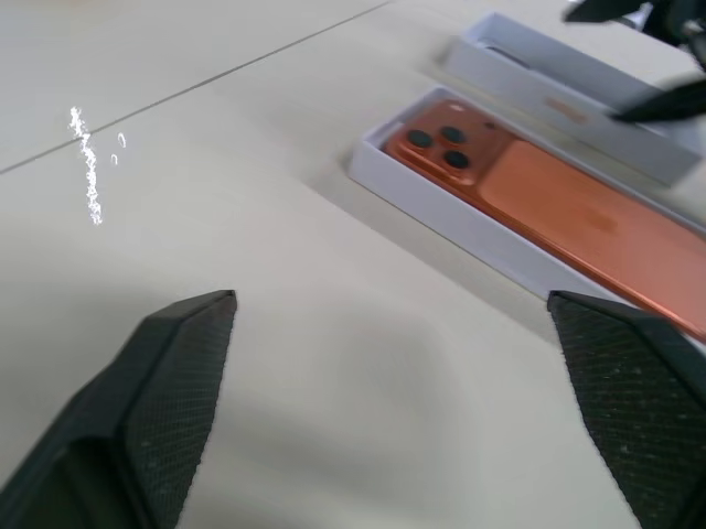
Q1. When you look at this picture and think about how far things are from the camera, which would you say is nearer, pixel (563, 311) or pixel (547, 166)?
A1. Pixel (563, 311).

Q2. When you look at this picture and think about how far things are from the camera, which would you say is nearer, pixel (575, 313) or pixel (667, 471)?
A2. Pixel (667, 471).

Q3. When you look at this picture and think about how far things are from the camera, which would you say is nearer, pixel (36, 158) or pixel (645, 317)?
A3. Pixel (645, 317).

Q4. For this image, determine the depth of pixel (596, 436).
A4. 0.08 m.

